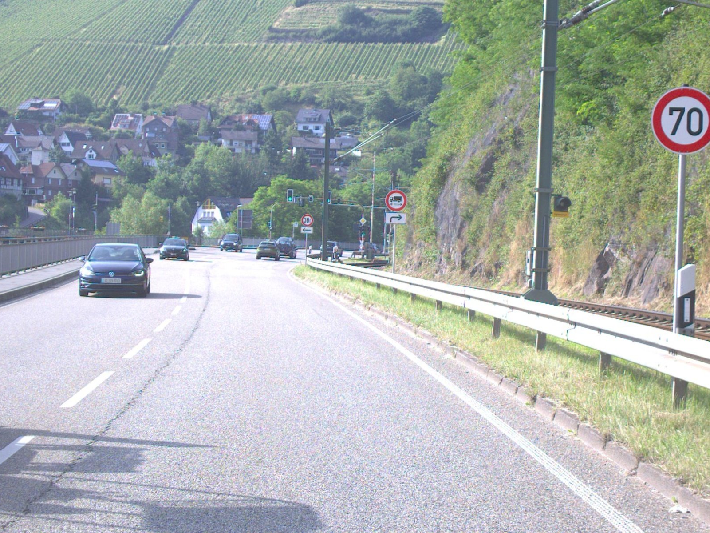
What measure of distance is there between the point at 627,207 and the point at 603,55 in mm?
9355

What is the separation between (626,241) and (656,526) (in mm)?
41542

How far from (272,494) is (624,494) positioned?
2.13 m

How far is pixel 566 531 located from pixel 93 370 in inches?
417

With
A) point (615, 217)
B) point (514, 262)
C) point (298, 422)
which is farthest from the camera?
point (514, 262)

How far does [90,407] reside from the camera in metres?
13.9

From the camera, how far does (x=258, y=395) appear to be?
14948 millimetres

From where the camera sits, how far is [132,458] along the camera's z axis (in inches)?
419

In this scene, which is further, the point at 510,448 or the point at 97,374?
the point at 97,374

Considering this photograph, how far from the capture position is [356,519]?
328 inches

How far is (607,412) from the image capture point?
38.3 feet

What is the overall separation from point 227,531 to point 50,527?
93 centimetres

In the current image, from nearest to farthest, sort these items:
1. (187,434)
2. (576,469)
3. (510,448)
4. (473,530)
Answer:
(473,530)
(576,469)
(510,448)
(187,434)

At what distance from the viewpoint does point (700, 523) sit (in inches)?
322

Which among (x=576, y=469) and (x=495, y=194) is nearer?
(x=576, y=469)

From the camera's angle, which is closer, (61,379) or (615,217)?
(61,379)

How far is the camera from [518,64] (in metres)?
78.4

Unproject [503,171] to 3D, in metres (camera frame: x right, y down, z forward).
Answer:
(6.92, -4.40, 70.58)

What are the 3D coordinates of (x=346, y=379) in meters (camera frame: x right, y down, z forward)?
(-0.10, 1.25, 17.00)

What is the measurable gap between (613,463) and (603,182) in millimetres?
43406

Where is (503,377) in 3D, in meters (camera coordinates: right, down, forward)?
(1.60, 1.18, 16.36)

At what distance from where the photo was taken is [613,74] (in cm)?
5638

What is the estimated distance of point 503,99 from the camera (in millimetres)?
77087
